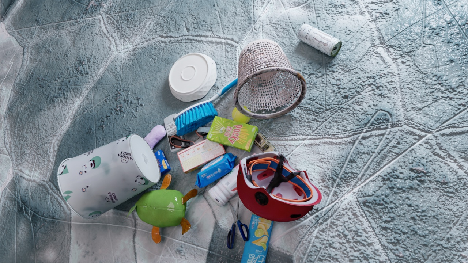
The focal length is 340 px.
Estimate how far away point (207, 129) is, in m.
1.132
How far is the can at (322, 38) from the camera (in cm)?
112.5
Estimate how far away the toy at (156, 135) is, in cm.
125.3
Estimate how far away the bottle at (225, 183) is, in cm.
106.4
